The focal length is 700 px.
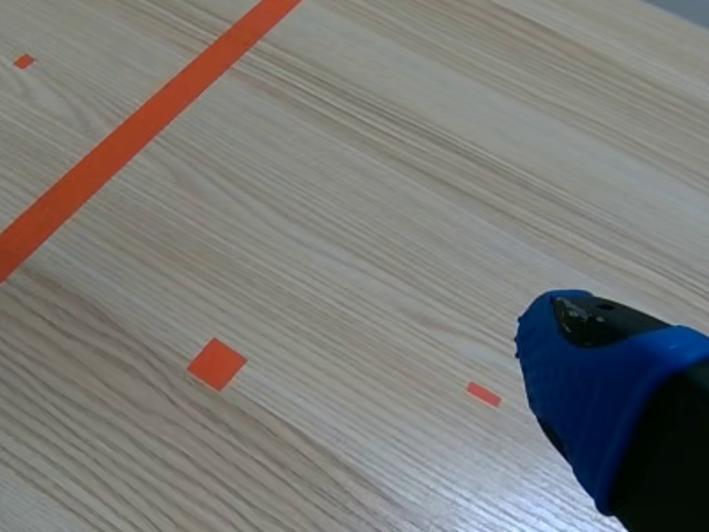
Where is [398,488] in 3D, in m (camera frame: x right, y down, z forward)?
(0.018, 0.093, 0.287)

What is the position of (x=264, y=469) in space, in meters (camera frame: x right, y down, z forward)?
(-0.038, 0.084, 0.282)

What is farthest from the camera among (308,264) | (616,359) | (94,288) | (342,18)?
(342,18)

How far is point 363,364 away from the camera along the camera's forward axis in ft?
1.03

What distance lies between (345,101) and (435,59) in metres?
0.07

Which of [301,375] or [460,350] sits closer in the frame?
[301,375]

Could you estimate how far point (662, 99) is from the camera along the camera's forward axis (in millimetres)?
447

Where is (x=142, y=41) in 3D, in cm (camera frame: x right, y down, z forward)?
(-12.5, -13.2, 40.3)

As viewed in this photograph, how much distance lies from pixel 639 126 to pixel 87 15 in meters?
0.34

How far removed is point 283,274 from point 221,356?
2.05 inches

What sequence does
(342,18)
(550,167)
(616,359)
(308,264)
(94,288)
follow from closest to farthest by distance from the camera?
1. (616,359)
2. (94,288)
3. (308,264)
4. (550,167)
5. (342,18)

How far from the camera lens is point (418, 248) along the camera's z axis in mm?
355

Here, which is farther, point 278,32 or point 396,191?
point 278,32

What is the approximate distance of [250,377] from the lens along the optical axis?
30.2cm

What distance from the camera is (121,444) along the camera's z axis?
0.907 ft

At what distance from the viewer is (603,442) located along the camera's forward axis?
95mm

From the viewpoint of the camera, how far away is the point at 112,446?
275mm

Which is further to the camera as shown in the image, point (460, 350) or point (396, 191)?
point (396, 191)

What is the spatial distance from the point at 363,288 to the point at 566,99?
0.19 metres

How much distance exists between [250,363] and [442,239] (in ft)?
0.40

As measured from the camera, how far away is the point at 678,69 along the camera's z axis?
0.47 meters

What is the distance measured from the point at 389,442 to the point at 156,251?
5.57 inches

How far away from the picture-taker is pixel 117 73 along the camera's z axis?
386 mm
